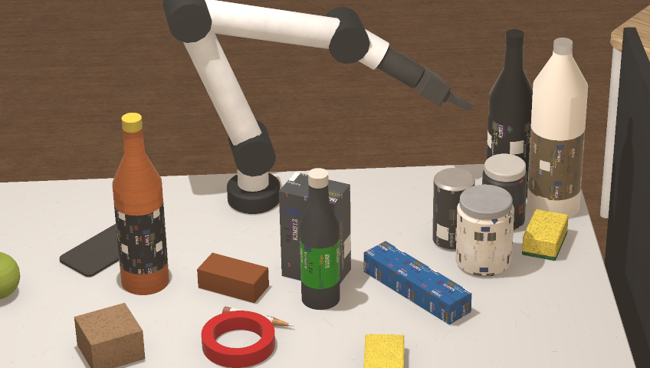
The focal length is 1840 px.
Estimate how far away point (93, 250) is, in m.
2.972
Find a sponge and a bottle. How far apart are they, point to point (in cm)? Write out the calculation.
Sponge: at (545, 234), depth ≈ 293.9 cm
Bottle: at (139, 215), depth ≈ 280.0 cm
Gap across the image ≈ 63.6 cm
Depth gap = 293.9 - 280.0 = 13.9 cm
Distance = √(gap across the image² + depth gap²) = √(63.6² + 13.9²) = 65.1 cm
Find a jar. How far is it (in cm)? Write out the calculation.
Location: (484, 230)
Opposite edges: (483, 276), (486, 185)
Size in pixels = √((486 - 483)² + (276 - 185)²) = 91 px
Actual size ≈ 14.4 cm
Depth = focal length · actual size / size in pixels = 1840 · 14.4 / 91 = 291.2 cm
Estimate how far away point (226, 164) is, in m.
4.374
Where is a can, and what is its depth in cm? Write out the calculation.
Location: (448, 204)
Opposite edges: (436, 244), (458, 168)
Size in pixels = √((458 - 436)² + (244 - 168)²) = 79 px
Actual size ≈ 13.0 cm
Depth = focal length · actual size / size in pixels = 1840 · 13.0 / 79 = 302.8 cm
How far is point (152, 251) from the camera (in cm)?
284.2
